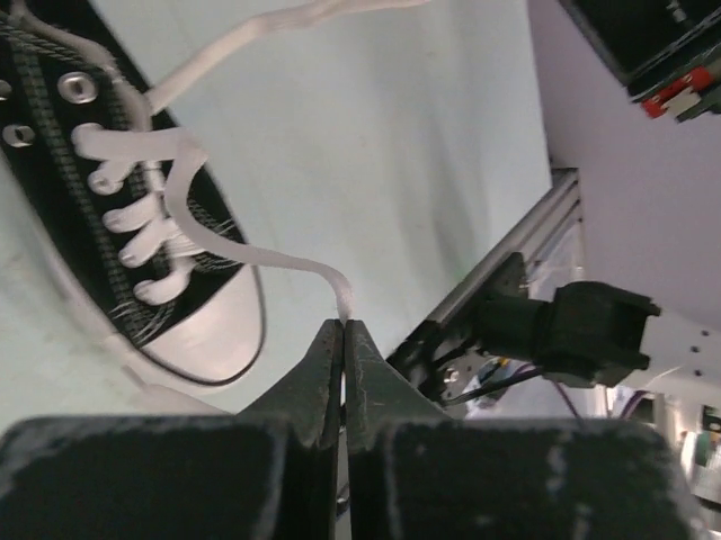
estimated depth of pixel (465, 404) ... 0.497 metres
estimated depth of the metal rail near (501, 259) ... 0.533 metres
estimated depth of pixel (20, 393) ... 0.209 metres
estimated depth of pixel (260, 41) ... 0.287 metres
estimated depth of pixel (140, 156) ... 0.176 metres
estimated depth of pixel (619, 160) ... 0.641 metres
